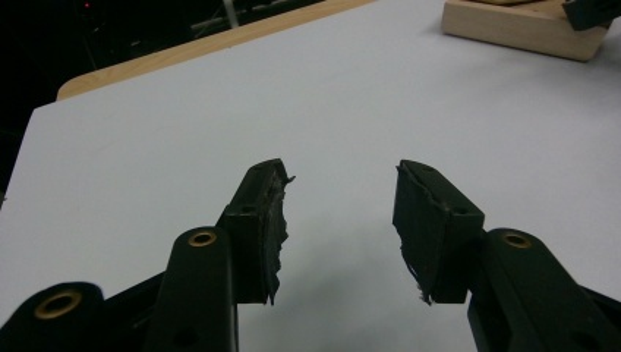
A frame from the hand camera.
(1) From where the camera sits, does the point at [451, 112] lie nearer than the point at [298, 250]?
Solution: No
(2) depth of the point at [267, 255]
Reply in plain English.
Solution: The point at [267, 255] sits 8.1 centimetres from the camera.
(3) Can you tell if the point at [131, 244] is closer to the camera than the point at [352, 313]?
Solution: No
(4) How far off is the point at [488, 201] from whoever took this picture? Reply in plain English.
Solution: The picture puts the point at [488, 201] at a depth of 17.8 centimetres.
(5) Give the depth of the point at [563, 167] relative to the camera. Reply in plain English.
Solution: The estimated depth of the point at [563, 167] from the camera is 18.7 centimetres.
